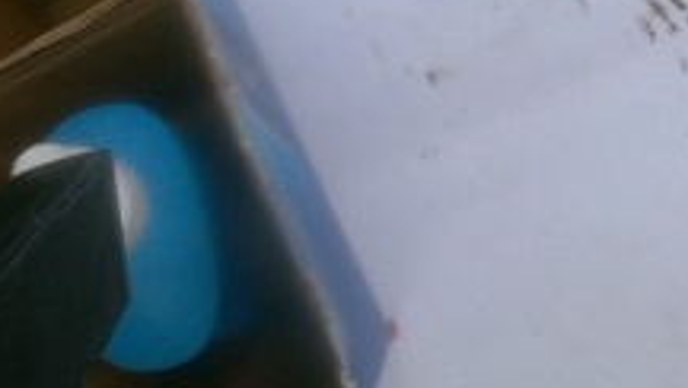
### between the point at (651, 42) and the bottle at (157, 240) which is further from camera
The point at (651, 42)

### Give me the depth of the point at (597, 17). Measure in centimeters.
About 36.1 centimeters

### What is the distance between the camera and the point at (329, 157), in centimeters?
About 36.9 centimeters

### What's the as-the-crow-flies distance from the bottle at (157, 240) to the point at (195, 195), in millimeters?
About 19 millimeters

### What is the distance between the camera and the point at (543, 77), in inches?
About 14.2 inches

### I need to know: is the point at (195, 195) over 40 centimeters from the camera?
No

